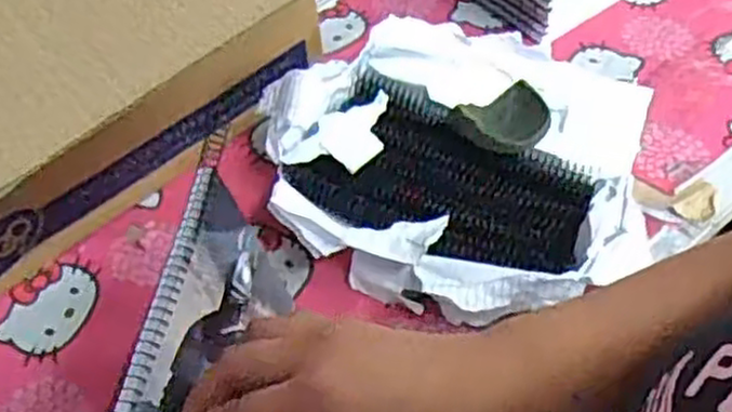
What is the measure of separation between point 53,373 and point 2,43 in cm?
27.7

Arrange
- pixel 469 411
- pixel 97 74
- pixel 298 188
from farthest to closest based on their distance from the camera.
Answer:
pixel 298 188 → pixel 97 74 → pixel 469 411

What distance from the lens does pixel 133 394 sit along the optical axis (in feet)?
1.305

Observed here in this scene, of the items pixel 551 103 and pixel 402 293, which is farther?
pixel 551 103

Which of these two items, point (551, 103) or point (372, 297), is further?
point (551, 103)

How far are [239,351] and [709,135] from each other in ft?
1.676

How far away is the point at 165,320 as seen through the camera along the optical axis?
42.5cm

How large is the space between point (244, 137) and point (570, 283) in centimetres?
32.7

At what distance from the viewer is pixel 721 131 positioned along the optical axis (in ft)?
2.317

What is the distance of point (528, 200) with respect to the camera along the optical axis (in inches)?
24.94

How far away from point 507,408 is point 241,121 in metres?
0.459

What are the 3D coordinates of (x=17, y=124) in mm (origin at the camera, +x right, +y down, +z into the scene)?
(-173, -40, 407)

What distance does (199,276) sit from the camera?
1.462 feet

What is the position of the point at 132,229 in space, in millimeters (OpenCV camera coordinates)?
(-194, 20, 678)

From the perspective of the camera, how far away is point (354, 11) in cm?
82.5

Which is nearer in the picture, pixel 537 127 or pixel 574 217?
pixel 574 217

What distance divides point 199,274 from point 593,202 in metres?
0.313

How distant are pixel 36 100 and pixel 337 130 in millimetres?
285

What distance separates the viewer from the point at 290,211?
2.013ft

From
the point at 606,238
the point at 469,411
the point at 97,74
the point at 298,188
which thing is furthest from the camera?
the point at 298,188

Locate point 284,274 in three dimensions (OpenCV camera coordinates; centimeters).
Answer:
(-6.4, 5.4, 64.9)

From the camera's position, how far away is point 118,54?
0.429m

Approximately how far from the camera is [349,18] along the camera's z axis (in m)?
0.822
